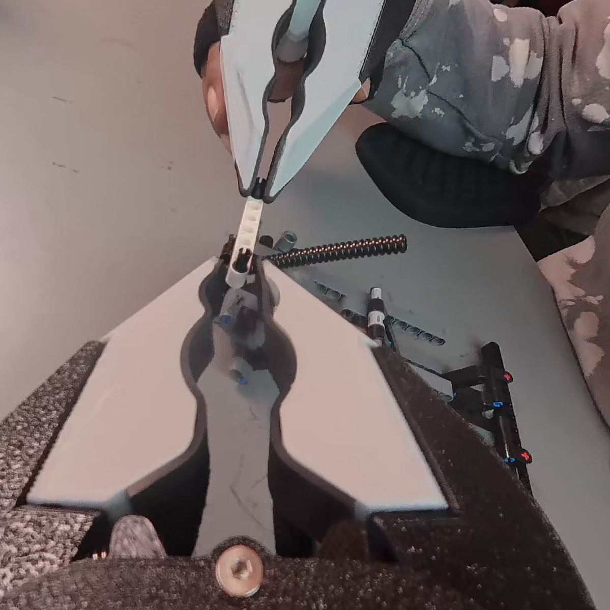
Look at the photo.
Q: How far back from the lens is pixel <214, 409>? Roughly is fine.
A: Approx. 19cm.
Q: Estimate the camera's range to pixel <387, 484>. Roughly is fine.
A: Approx. 7cm.
Q: How far would I have to move to get from pixel <214, 409> to pixel <148, 476> in a straight line? Roughly is fine.
A: Approx. 13cm.
Q: What is the distance between the camera and pixel <389, 92>? Roughly is fine.
A: Approx. 34cm.
Q: Work out which of pixel <334, 147> and pixel <591, 377> is closer to the camera.
A: Pixel <591, 377>.
Q: Give the depth of pixel <148, 476> relative to the camera. Roughly is fine.
A: Approx. 6cm.
Q: Find the distance between pixel <379, 427> and the camera. Roughly is fine.
A: Approx. 8cm.
